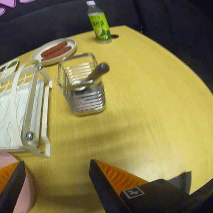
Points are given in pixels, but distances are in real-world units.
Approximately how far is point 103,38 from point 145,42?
6.75 inches

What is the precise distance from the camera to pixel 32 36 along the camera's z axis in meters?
0.537

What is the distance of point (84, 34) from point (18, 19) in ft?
1.201

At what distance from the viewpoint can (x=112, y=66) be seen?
1.253 ft

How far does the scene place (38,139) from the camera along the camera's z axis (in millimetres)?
239

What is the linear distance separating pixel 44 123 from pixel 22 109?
4.41 inches

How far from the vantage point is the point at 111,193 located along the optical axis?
0.265ft

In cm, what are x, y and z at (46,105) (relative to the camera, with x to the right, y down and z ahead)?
(-14.6, -0.3, 29.6)

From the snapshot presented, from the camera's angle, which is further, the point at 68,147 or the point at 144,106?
the point at 144,106

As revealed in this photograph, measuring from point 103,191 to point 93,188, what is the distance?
126mm

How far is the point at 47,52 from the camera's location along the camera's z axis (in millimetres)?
468

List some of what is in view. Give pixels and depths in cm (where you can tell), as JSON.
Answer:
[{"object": "metal wire basket", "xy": [83, 88]}, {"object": "spoon", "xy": [94, 74]}, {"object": "yellow bench", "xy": [138, 121], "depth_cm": 26.5}, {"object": "green-labelled bottle", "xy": [99, 23], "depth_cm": 38.1}]

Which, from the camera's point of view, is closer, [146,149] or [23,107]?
[146,149]

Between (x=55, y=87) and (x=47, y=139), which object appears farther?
(x=55, y=87)

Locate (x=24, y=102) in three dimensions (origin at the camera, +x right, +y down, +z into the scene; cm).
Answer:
(-23.2, -1.6, 32.5)

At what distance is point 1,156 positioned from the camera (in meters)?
0.209

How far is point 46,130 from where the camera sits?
0.257m

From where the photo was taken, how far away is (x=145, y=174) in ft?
0.655
